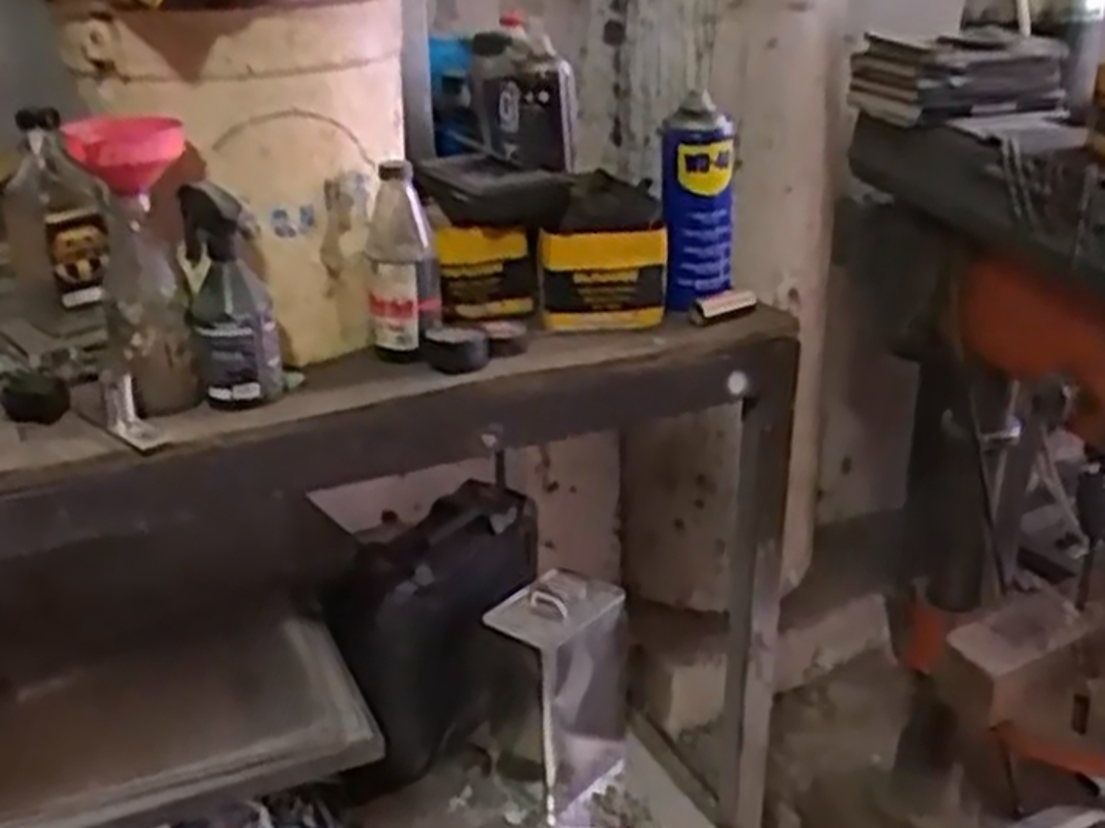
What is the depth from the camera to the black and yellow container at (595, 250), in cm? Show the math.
Edge pixels: (600, 169), (600, 330)
Actual size across the view ≈ 14.5 cm
Size in pixels = 330 − 169 = 161 px
Focal length ≈ 1180 px
Depth = focal length × actual size / size in pixels = 1180 × 14.5 / 161 = 106.3 cm
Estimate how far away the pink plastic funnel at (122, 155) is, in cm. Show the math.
Edge pixels: (65, 149), (185, 145)
Actual size across the view ≈ 8.8 cm
Size in pixels = √((185 − 65)² + (149 − 145)²) = 120 px
Depth = focal length × actual size / size in pixels = 1180 × 8.8 / 120 = 86.5 cm
